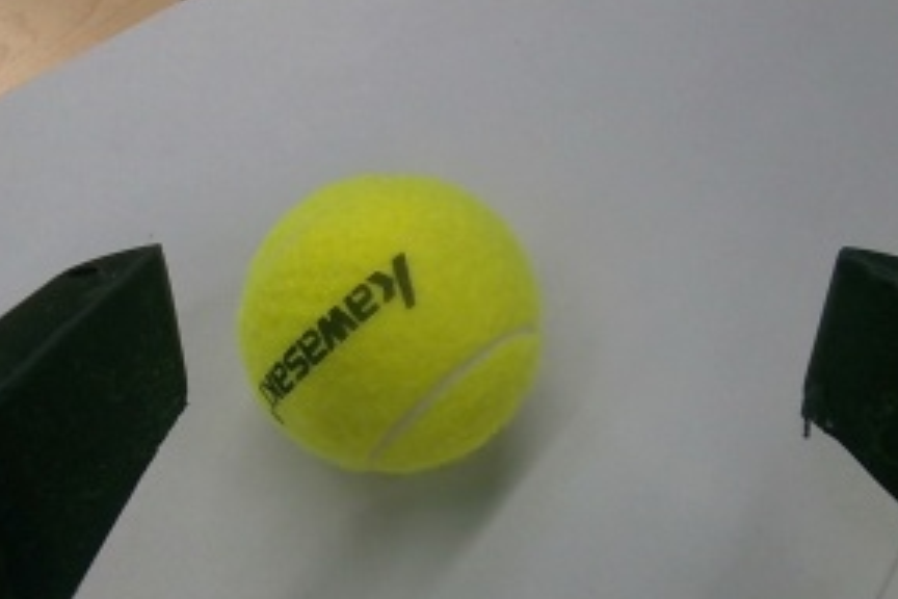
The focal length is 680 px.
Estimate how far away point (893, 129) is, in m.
0.243
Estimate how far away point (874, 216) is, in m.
0.220
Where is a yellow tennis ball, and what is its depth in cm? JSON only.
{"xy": [391, 294], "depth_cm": 12.0}
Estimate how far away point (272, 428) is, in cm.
17.3
